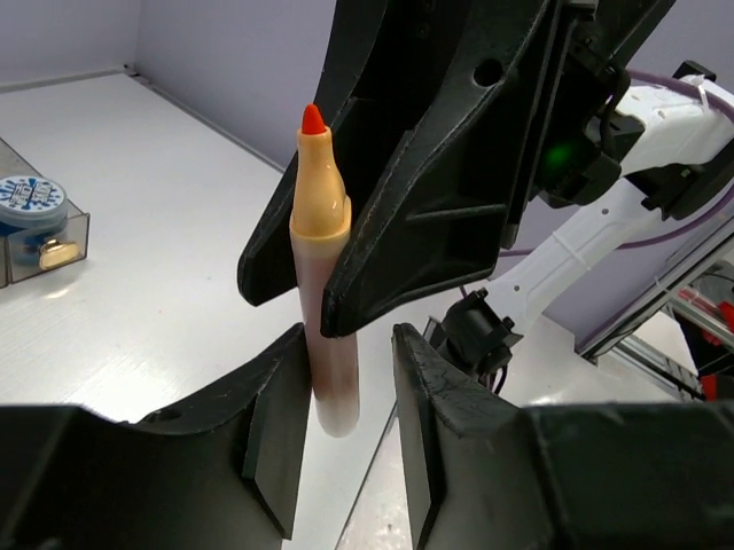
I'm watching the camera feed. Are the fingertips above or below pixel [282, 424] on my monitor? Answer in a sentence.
In the photo, the fingertips are above pixel [282, 424].
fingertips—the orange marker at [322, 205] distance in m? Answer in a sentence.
The orange marker at [322, 205] is located 0.059 m from the end effector's fingertips.
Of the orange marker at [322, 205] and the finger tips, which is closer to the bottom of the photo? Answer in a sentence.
The finger tips are nearer the bottom of the photo than the orange marker at [322, 205].
